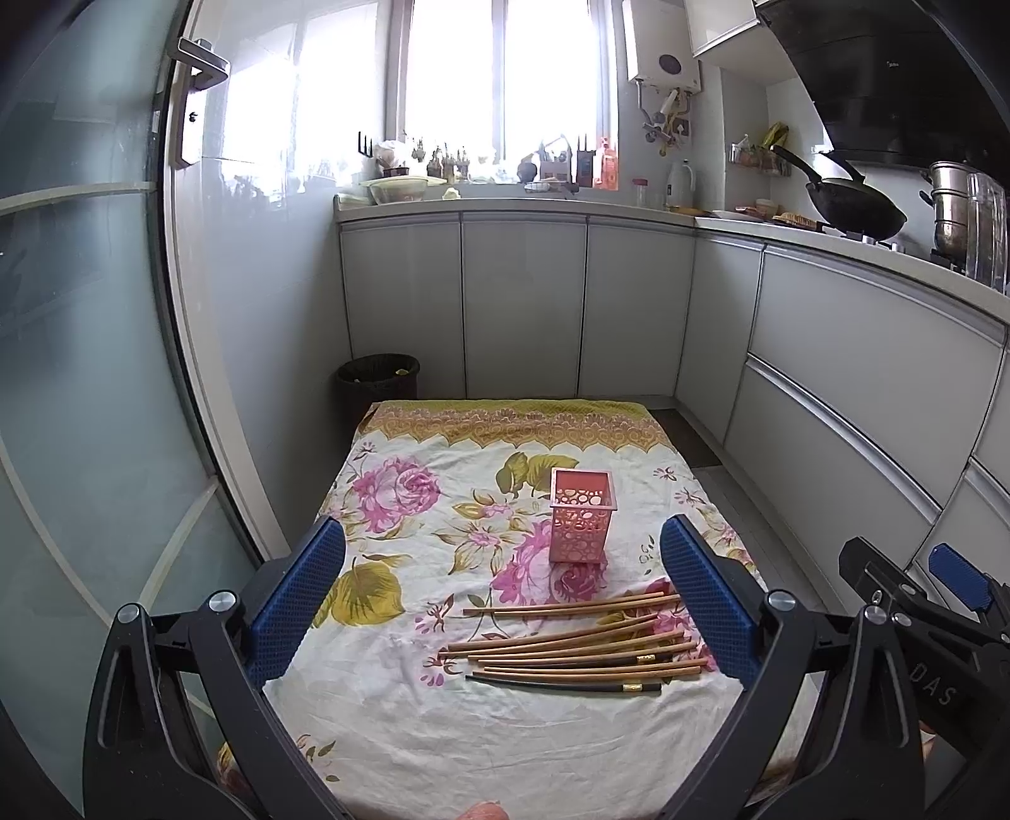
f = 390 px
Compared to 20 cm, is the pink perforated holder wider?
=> no
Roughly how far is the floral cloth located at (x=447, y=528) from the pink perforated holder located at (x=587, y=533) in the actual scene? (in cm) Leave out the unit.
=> 19.9
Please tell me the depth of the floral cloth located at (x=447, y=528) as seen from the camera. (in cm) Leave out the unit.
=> 53.1
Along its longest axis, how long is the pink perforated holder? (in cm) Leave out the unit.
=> 12.0
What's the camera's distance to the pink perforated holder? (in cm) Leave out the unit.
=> 45.0
